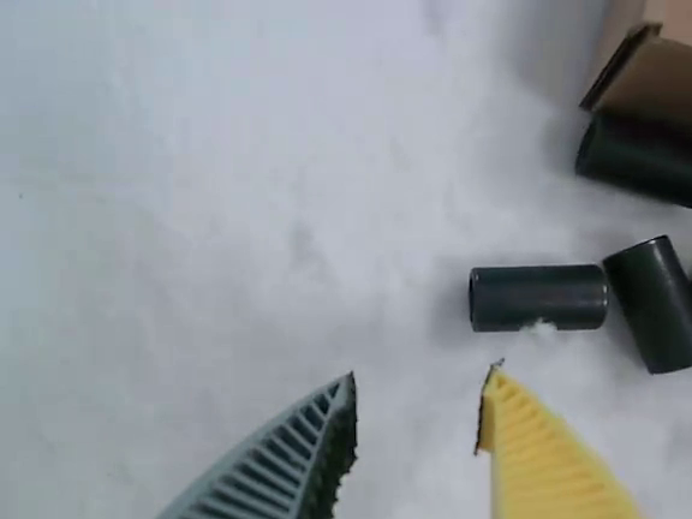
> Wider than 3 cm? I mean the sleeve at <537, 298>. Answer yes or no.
No.
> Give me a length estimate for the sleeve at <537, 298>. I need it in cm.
~3.5 cm.
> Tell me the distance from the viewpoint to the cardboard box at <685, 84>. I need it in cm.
~13.3 cm.
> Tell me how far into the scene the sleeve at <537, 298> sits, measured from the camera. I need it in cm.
~14.2 cm.
